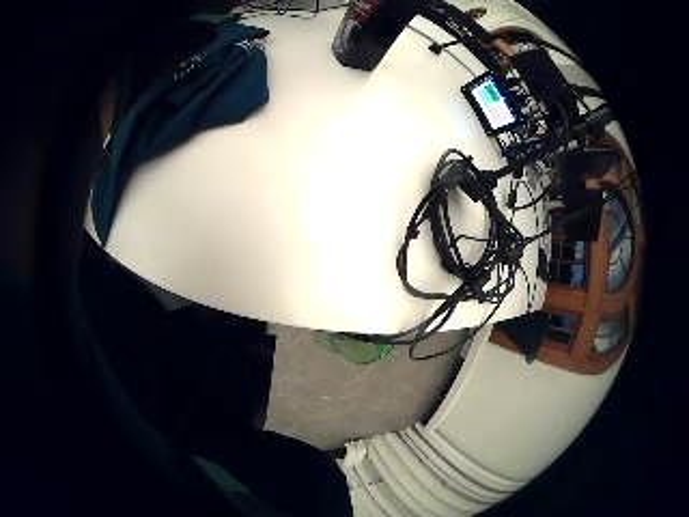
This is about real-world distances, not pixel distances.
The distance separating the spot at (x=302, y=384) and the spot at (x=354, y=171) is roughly 118 cm.
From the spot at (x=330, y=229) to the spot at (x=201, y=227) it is 11 cm.
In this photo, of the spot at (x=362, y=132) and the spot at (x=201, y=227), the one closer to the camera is the spot at (x=201, y=227).
